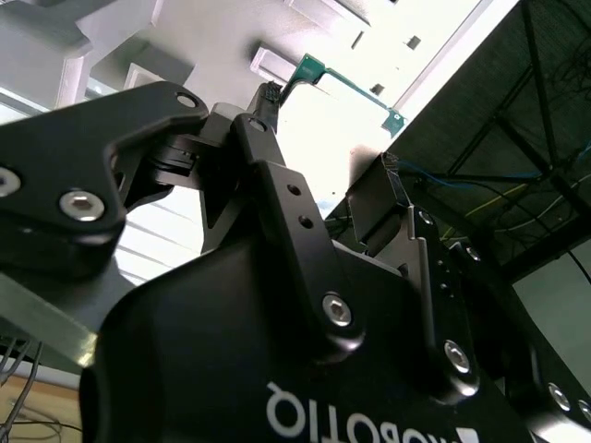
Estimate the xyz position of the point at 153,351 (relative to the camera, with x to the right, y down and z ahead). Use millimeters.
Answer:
(-22, 20, 56)

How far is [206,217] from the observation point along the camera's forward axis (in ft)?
0.389

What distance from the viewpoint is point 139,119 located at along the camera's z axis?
0.090m

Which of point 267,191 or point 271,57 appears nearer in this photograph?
point 267,191

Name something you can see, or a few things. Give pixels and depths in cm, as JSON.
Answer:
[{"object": "thin green strip", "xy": [312, 67], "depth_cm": 14.3}]

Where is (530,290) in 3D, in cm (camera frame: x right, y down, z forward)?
(75.8, 22.4, 115.9)

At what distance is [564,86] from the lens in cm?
112.5

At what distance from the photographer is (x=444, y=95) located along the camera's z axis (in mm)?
1140

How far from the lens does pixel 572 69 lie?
1.091m

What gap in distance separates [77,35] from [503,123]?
1296mm

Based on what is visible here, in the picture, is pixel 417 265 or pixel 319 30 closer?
pixel 417 265

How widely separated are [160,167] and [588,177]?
5.349 feet

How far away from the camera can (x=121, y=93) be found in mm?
94

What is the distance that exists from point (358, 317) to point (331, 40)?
223 mm

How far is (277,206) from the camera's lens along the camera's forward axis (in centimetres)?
8.5

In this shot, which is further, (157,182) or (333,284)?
(157,182)

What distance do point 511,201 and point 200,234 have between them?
53.78 inches

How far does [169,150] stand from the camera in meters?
0.108
